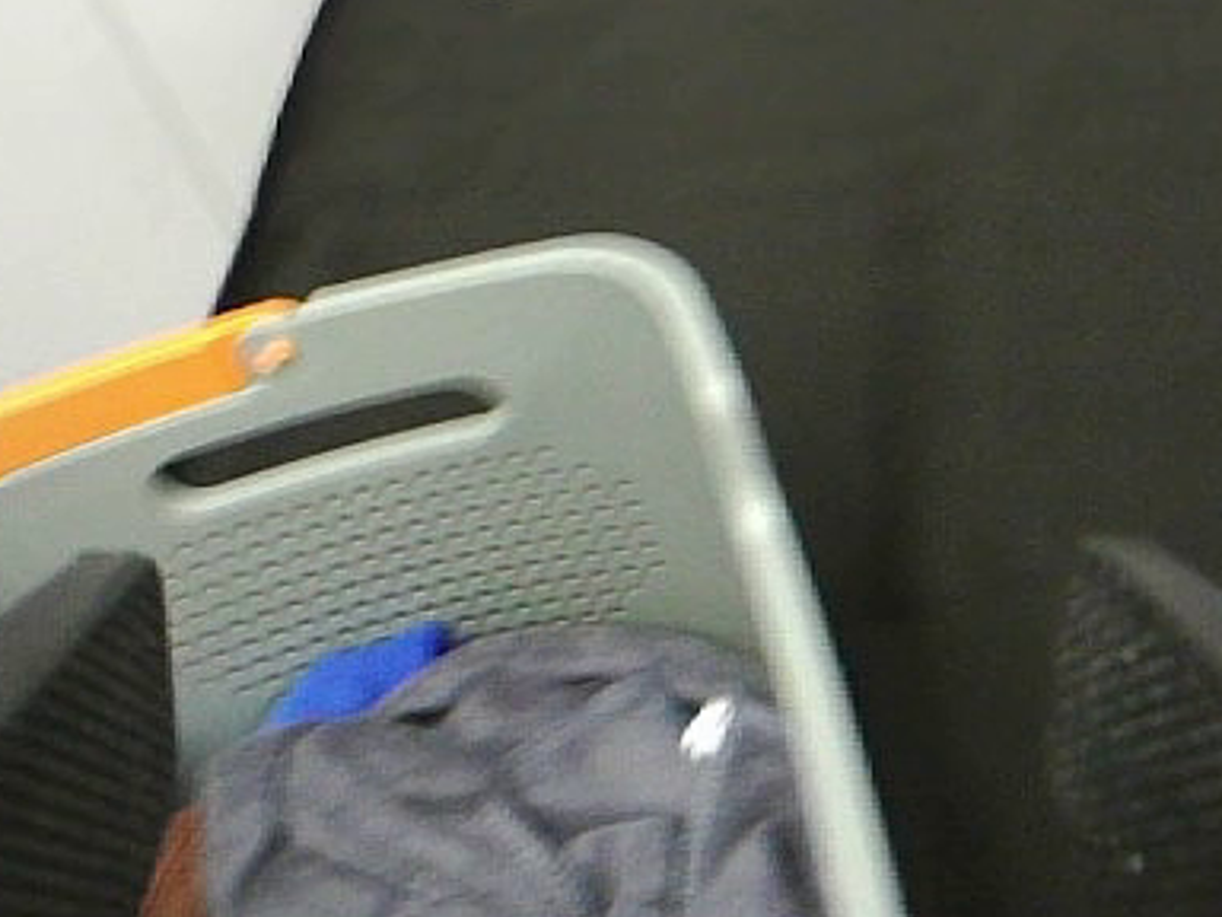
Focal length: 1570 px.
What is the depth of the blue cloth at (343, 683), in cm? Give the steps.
Physical size ~ 6.5 cm
Edges: (275, 705), (451, 649)
Apparent size = sqrt((451 - 275)**2 + (705 - 649)**2) = 185 px
Depth = focal length * physical size / apparent size = 1570 * 6.5 / 185 = 55.2 cm
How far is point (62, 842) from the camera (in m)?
0.099
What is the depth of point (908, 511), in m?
0.591
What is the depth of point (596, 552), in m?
0.533
